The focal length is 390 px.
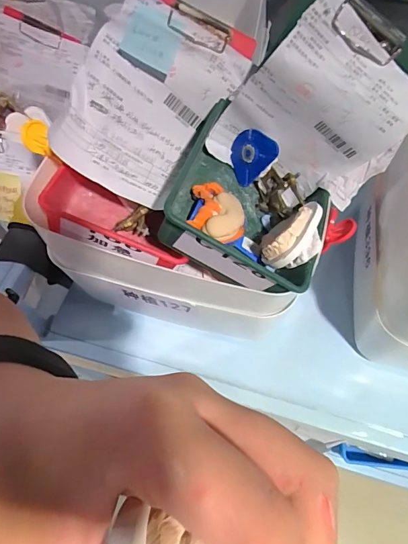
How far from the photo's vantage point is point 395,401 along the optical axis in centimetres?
47.3

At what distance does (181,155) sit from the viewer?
0.438 metres

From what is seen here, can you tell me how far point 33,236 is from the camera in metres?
0.518

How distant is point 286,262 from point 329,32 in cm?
20.8

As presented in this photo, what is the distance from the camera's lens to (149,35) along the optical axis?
0.387 metres

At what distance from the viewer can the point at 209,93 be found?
0.417m

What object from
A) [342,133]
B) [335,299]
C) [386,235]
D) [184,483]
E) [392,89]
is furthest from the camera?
[335,299]

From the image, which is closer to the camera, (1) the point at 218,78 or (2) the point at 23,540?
(2) the point at 23,540

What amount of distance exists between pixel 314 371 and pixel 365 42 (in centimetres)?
36.9

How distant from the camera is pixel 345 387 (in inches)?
19.22

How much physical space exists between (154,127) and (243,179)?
117mm

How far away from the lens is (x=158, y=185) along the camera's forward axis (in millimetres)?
416

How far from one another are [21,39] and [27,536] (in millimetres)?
746

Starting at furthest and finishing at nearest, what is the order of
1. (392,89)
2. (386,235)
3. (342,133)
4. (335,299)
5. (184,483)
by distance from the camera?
(335,299)
(386,235)
(342,133)
(392,89)
(184,483)

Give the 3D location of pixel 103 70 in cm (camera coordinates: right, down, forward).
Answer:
(-9.8, -19.7, 37.9)

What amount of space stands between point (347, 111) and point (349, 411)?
0.344m

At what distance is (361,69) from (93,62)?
0.253 m

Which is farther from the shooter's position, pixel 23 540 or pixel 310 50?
pixel 310 50

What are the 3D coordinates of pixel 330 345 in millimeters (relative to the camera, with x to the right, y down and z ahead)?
(168, 98, 515)

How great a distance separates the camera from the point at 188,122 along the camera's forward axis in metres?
0.432

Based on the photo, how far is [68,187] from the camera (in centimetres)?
45.8

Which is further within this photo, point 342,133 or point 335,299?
point 335,299

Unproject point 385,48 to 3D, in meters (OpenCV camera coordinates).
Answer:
(0.165, -0.203, 0.343)
